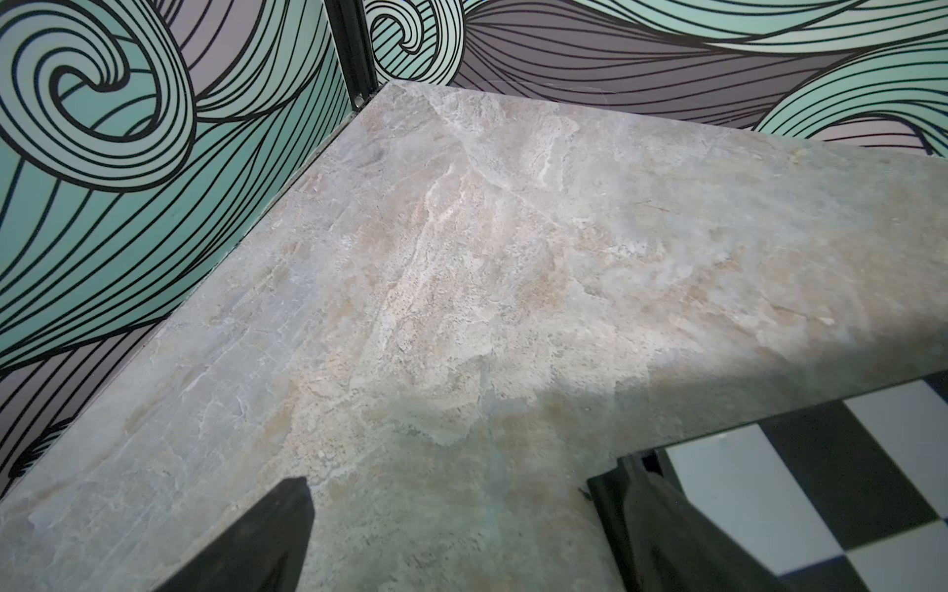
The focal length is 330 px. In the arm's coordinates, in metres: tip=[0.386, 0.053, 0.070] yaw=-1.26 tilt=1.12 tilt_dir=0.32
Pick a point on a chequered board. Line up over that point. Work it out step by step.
Chequered board: at (821, 462)
Going straight down, the gripper lands at: (472, 518)
Gap right in the picture ≈ 0.126 m
Gap up in the picture ≈ 0.011 m
Picture right, in the arm's axes = (cos(yaw), sin(yaw)) = (cos(-1.26), sin(-1.26)) = (0.306, -0.952)
Picture up, in the arm's axes = (-sin(yaw), cos(yaw)) = (0.952, 0.306)
Move = gap right × picture right + gap up × picture up = 0.126 × (0.306, -0.952) + 0.011 × (0.952, 0.306) = (0.049, -0.117) m
Goal = tip + move = (0.386, 0.053) + (0.049, -0.117) = (0.435, -0.064) m
Length of the move = √(0.049² + (-0.117)²) = 0.127 m
Lined up before moving (within 0.02 m)? 0.127 ≥ 0.02, so no
